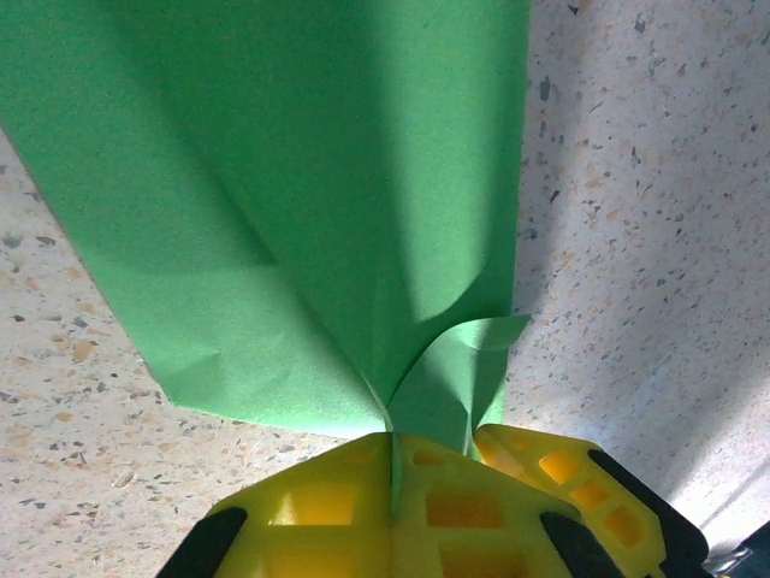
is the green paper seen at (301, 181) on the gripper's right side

No.

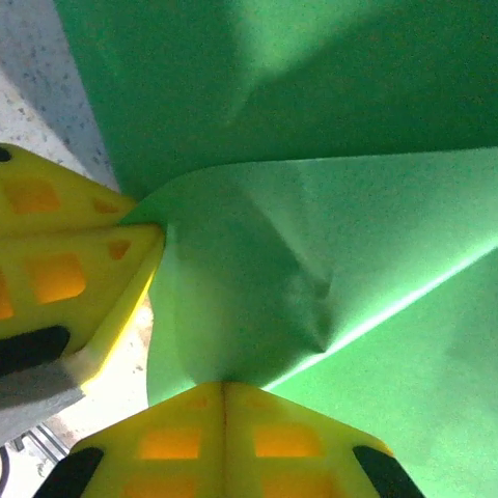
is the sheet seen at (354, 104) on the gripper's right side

Yes.

